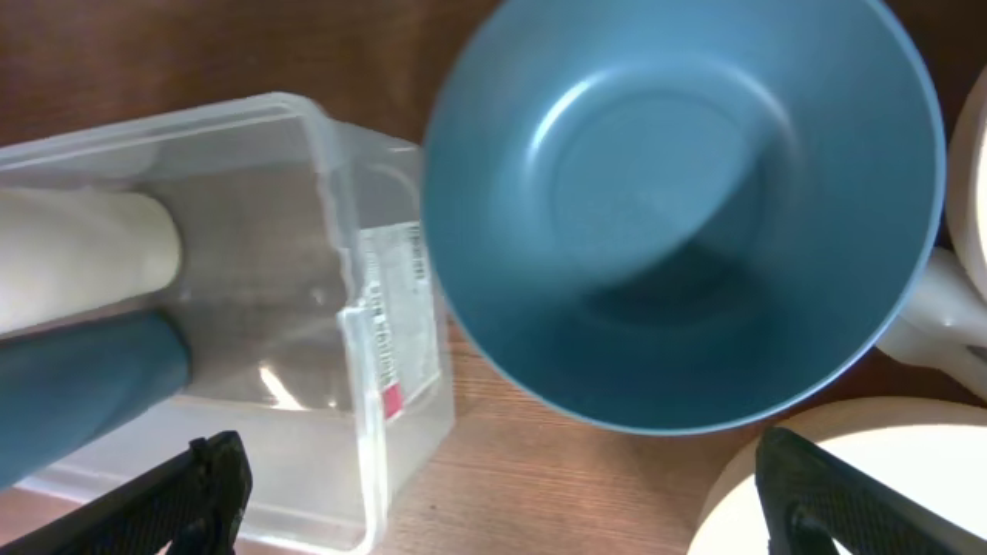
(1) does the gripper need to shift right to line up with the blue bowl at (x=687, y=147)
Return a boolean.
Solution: True
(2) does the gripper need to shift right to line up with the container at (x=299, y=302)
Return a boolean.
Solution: False
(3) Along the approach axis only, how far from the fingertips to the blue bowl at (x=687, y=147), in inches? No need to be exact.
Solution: Still 6 inches.
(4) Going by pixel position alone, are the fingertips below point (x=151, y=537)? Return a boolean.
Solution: False.
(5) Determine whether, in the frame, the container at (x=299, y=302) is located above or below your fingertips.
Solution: In the frame, the container at (x=299, y=302) is above the fingertips.
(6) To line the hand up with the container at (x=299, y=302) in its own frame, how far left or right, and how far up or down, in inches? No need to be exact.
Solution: Move the gripper 5 inches left and 3 inches down.
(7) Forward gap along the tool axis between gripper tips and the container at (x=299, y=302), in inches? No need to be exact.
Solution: I'd say 8 inches.
